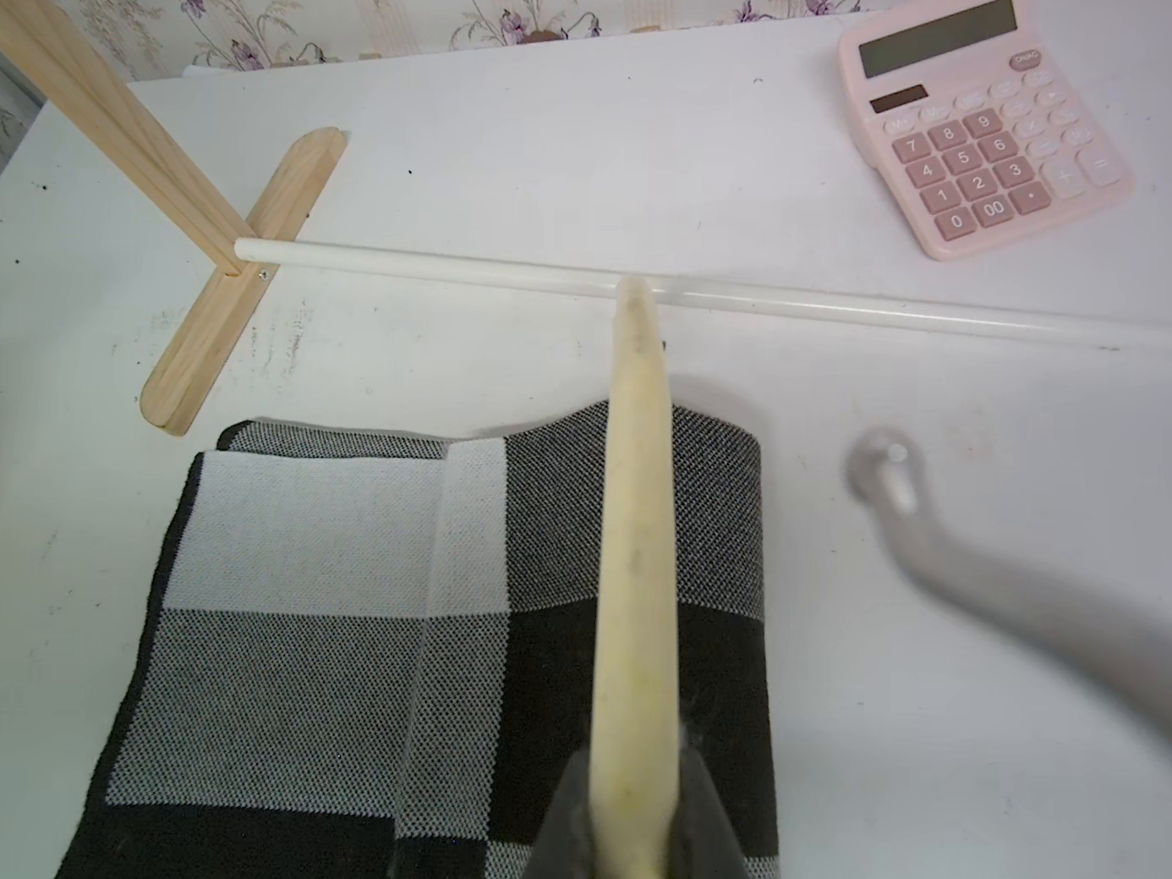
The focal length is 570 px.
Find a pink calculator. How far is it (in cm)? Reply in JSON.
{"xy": [983, 140], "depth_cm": 31.9}
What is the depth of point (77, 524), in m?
0.311
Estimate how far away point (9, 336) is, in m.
0.375
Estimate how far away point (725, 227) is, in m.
0.343
